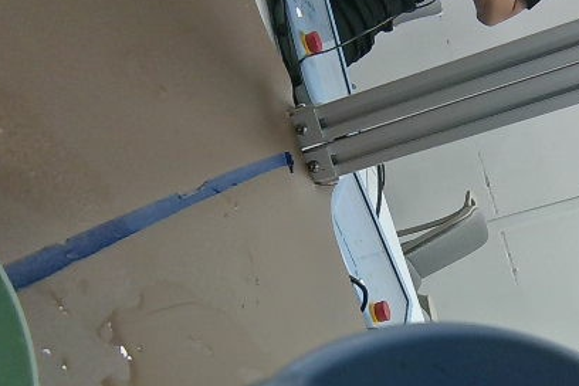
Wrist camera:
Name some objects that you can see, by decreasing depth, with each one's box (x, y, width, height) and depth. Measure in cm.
- red emergency stop button: [301, 31, 23, 23]; 91.8 cm
- red emergency stop button: [370, 301, 22, 21]; 89.8 cm
- blue tape strip: [6, 152, 288, 139]; 25.1 cm

